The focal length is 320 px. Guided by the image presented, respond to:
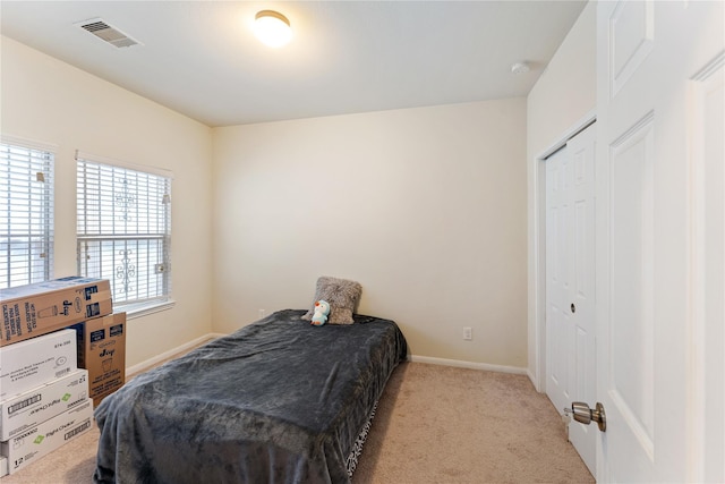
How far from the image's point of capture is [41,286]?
2188 millimetres

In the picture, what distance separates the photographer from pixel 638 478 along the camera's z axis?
581 mm

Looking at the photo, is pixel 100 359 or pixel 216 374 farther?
pixel 100 359

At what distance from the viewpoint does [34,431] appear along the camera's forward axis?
1878 mm

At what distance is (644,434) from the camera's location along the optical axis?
578 mm

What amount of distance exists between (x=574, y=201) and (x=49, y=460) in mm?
3614

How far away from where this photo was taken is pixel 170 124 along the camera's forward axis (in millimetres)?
3428

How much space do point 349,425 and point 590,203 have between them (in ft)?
6.02

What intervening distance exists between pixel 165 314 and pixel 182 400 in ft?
6.87

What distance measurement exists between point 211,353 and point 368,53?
2484 mm

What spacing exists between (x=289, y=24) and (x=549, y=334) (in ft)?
9.55

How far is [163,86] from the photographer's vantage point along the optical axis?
2.87m

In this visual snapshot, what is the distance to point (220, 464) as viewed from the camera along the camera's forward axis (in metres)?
1.47

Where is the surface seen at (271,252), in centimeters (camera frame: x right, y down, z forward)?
(-110, 12, 382)

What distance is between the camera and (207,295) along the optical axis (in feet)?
13.2

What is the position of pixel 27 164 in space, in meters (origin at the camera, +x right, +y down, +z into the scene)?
(-2.45, -0.56, 2.32)

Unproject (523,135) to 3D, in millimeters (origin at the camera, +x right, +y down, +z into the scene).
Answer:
(1541, -1016, 3018)

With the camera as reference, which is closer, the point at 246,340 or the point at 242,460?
the point at 242,460

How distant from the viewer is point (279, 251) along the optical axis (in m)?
3.79

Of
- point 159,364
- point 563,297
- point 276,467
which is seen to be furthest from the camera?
point 159,364

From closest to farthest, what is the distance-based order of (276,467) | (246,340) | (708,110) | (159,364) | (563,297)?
1. (708,110)
2. (276,467)
3. (563,297)
4. (246,340)
5. (159,364)

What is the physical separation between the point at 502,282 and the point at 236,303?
3105 mm
